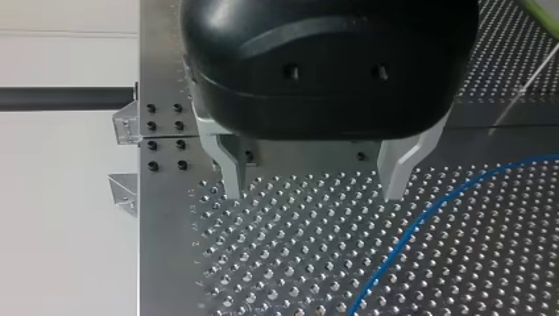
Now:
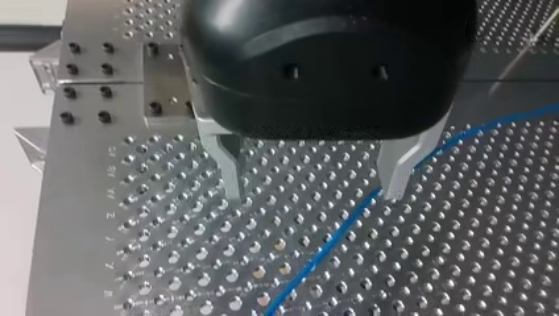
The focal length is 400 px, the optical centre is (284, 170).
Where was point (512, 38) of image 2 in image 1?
[504, 89]
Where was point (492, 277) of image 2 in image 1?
[501, 291]
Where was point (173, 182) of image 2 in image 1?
[240, 216]
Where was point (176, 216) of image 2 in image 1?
[245, 244]
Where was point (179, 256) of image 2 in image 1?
[252, 275]
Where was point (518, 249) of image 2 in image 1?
[521, 269]
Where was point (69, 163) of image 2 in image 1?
[158, 203]
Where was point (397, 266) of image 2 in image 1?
[424, 283]
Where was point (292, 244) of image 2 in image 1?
[338, 266]
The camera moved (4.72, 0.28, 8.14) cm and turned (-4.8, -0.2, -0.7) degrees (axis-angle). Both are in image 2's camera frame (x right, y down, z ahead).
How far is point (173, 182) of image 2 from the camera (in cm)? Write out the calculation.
Match in image 1: (240, 216)
Lens distortion: small
Corrected for the turn = (240, 216) rotated by (4.8, 0.2, 0.7) degrees = (241, 182)
Shift in x = 241 − 173 = 68 px
Pixels from centre = 241 − 284 = -43 px
Depth = (focal length × move right − pixels from centre × move ahead) / shift = (400 × 4.72 − (-43) × 8.14) / 68 = (1888 − (-350.02)) / 68 = 2238.02 / 68 = 32.9 cm
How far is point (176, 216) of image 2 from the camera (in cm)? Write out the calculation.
Match in image 1: (245, 244)
Lens distortion: small
Corrected for the turn = (245, 244) rotated by (4.8, 0.2, 0.7) degrees = (246, 209)
Shift in x = 246 − 176 = 70 px
Pixels from centre = 246 − 284 = -38 px
Depth = (focal length × move right − pixels from centre × move ahead) / shift = (400 × 4.72 − (-38) × 8.14) / 70 = (1888 − (-309.32)) / 70 = 2197.32 / 70 = 31.4 cm
